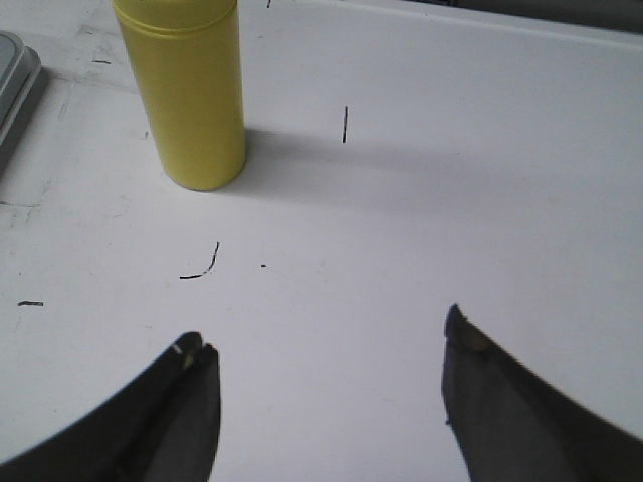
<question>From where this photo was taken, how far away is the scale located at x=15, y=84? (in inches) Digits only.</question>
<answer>14.2</answer>
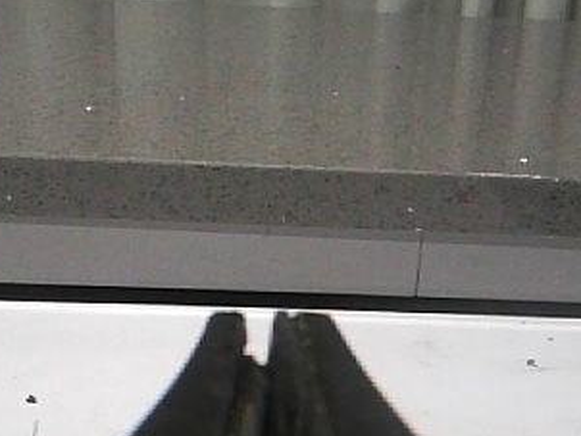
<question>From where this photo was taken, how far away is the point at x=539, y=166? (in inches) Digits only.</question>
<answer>23.6</answer>
